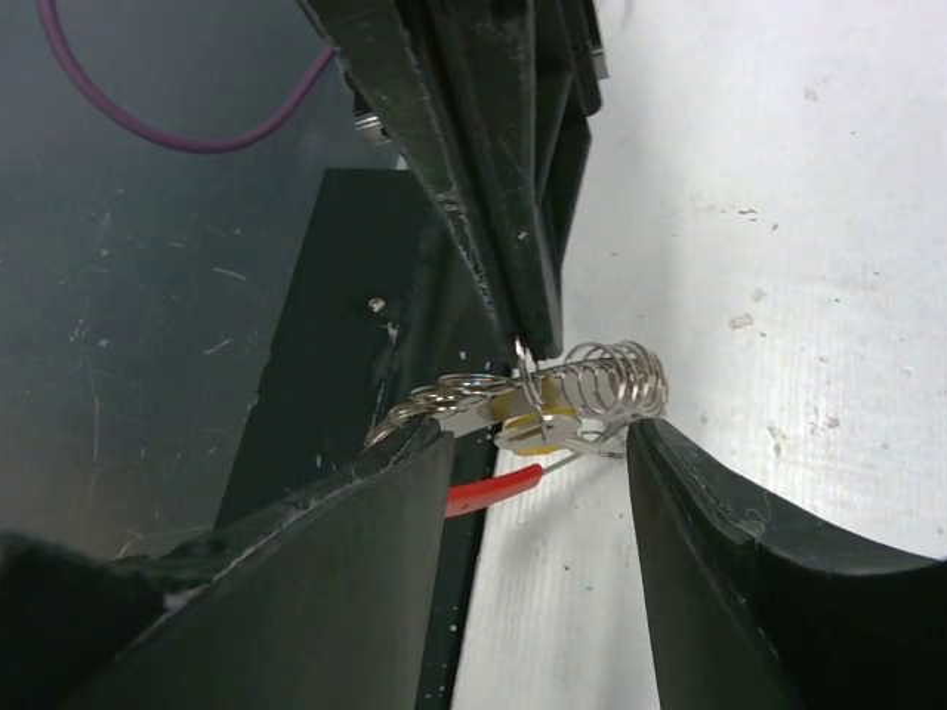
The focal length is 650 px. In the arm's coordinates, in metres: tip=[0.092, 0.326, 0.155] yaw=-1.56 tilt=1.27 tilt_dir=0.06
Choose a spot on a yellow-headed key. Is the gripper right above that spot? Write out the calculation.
Yellow-headed key: at (545, 419)
Spot straight below the gripper: (598, 523)
Gap right in the picture ≈ -0.002 m
Gap up in the picture ≈ 0.011 m
Picture right, in the arm's axes = (cos(yaw), sin(yaw)) = (cos(-1.56), sin(-1.56)) = (0.011, -1.000)
Picture up, in the arm's axes = (-sin(yaw), cos(yaw)) = (1.000, 0.011)
Move = gap right * picture right + gap up * picture up = -0.002 * (0.011, -1.000) + 0.011 * (1.000, 0.011) = (0.011, 0.002) m
New position = tip + move = (0.092, 0.326) + (0.011, 0.002) = (0.103, 0.328) m
Distance to move = sqrt(0.011^2 + 0.002^2) = 0.011 m
Lined up (within 0.02 m)? 0.011 < 0.02, so yes
